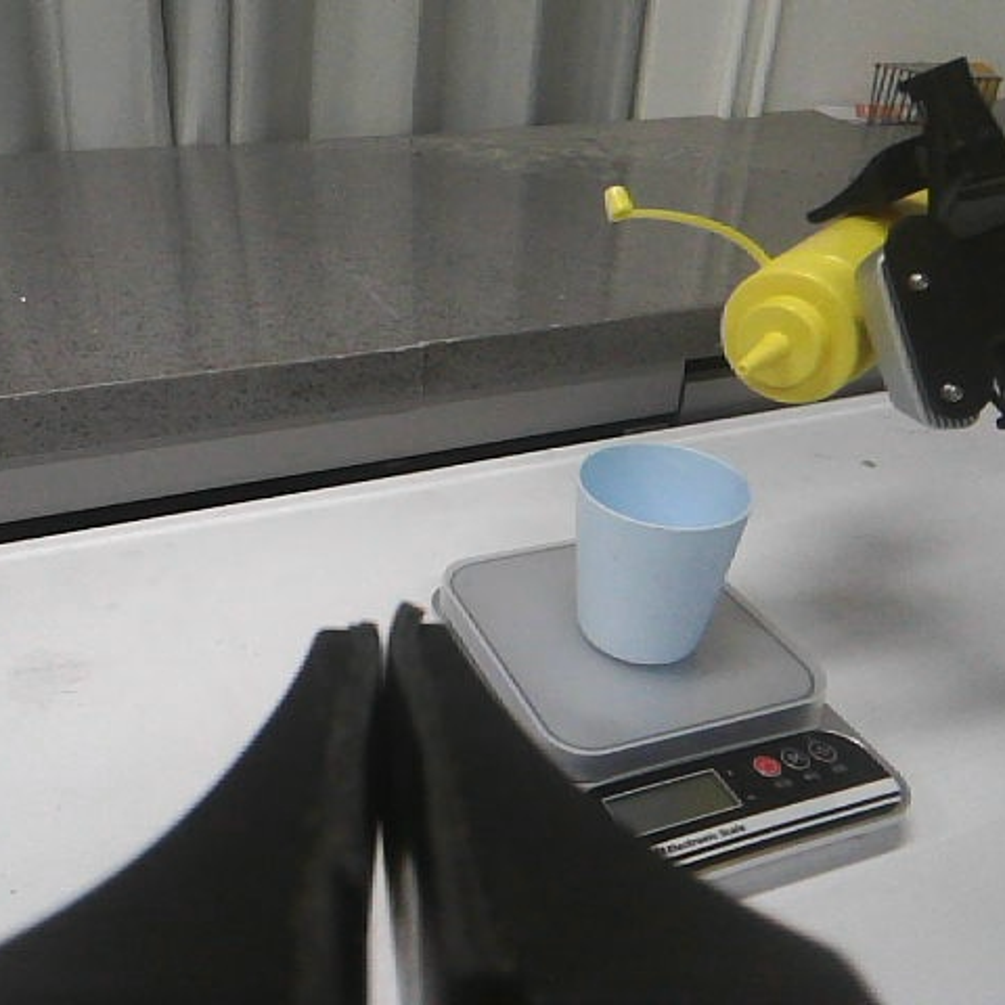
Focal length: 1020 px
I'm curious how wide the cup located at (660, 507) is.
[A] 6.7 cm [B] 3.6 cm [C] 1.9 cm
[A]
